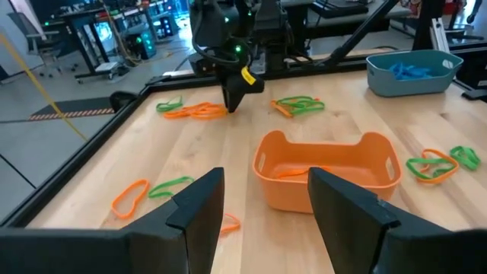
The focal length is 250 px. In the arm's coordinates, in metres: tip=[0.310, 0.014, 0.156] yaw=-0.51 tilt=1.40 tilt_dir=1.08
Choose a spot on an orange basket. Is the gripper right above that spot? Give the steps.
Orange basket: pixel (362, 162)
Spot straight below the gripper: below the image
Gap right in the image ≈ 0.126 m
Gap up in the image ≈ 0.180 m
Image right, in the arm's axes = (cos(yaw), sin(yaw)) = (cos(-0.51), sin(-0.51)) = (0.873, -0.488)
Image up, in the arm's axes = (-sin(yaw), cos(yaw)) = (0.488, 0.873)
Move = gap right × image right + gap up × image up = 0.126 × (0.873, -0.488) + 0.180 × (0.488, 0.873) = (0.198, 0.096) m
Target = tip + move = (0.310, 0.014) + (0.198, 0.096) = (0.508, 0.110) m
Distance to move = √(0.198² + 0.096²) = 0.220 m
Lined up (within 0.02 m)? 0.220 ≥ 0.02, so no
